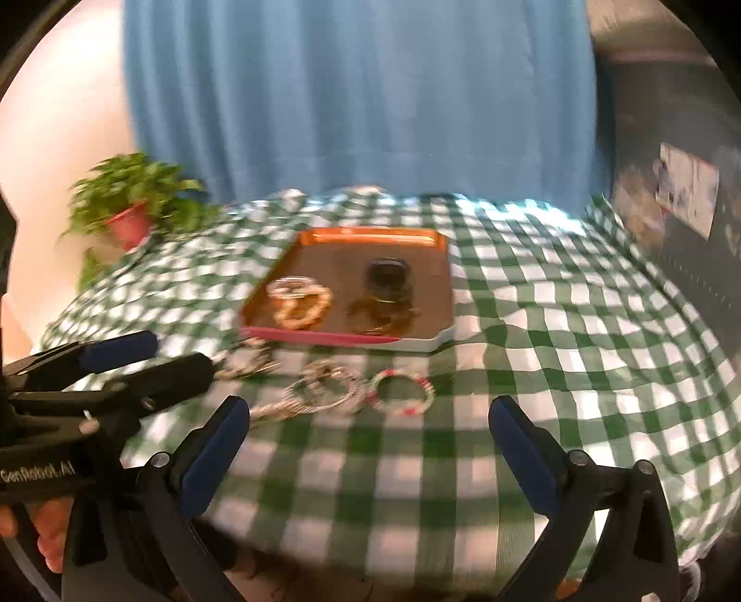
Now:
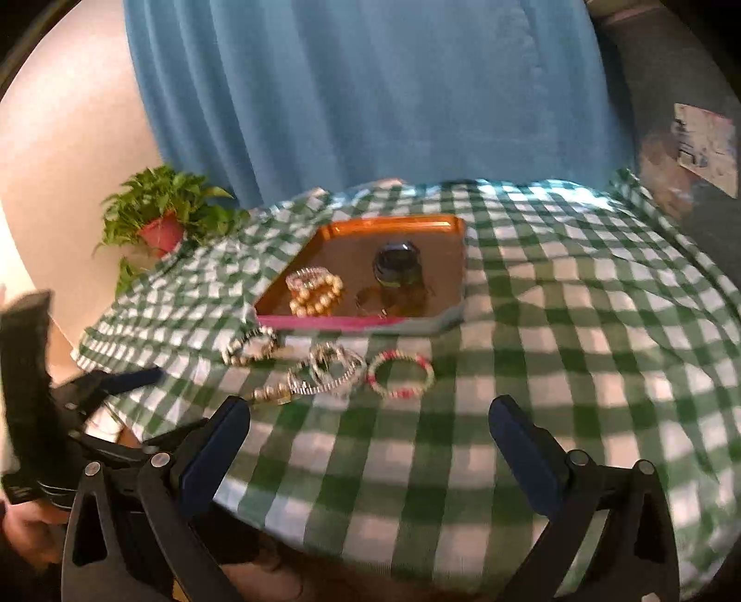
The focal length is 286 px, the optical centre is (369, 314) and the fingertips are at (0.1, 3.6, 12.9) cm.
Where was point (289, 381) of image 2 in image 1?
[285, 398]
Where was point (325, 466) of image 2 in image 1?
[335, 483]
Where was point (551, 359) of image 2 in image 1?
[537, 379]
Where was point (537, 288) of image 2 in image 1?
[521, 311]
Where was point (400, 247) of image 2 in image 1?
[391, 262]
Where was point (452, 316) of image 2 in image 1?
[447, 337]
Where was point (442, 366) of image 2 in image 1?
[440, 385]
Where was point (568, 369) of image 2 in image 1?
[551, 388]
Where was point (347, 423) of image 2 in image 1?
[353, 440]
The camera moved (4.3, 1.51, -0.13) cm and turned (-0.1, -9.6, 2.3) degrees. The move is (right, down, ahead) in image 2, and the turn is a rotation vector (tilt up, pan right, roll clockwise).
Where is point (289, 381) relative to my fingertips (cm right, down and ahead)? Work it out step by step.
Same point in image 1: (285, 398)
Lens distortion: small
Corrected for the turn = (285, 398) rotated by (0.1, 9.6, -2.3) degrees = (338, 397)
Parallax in x = 338 − 289 = 49 px
Pixels from centre = 338 − 369 = -31 px
Depth = (focal length × move right − pixels from centre × move ahead) / parallax = (286 × 4.3 − (-31) × (-0.13)) / 49 = (1229.8 − 4.03) / 49 = 1225.77 / 49 = 25.0 cm
Right of the camera ≈ -7.3 cm
Down from the camera ≈ 6.2 cm
Offset = (right, down, depth) − fingertips = (-7.3, 6.2, 25.0) − (0.1, 3.6, 12.9) = (-7.4, 2.6, 12.1) cm
Between the fingers? no
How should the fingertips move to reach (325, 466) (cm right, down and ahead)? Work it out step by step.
Same point in image 1: (335, 483)
Lens distortion: significant, but it mostly cancels in the depth
Corrected for the turn = (335, 483) rotated by (0.1, 9.6, -2.3) degrees = (390, 482)
Parallax in x = 390 − 325 = 65 px
Pixels from centre = 390 − 369 = 21 px
Depth = (focal length × move right − pixels from centre × move ahead) / parallax = (286 × 4.3 − 21 × (-0.13)) / 65 = (1229.8 − (-2.73)) / 65 = 1232.53 / 65 = 19.0 cm
Right of the camera ≈ -3.2 cm
Down from the camera ≈ 11.4 cm
Offset = (right, down, depth) − fingertips = (-3.2, 11.4, 19.0) − (0.1, 3.6, 12.9) = (-3.3, 7.8, 6.1) cm
Between the fingers? no
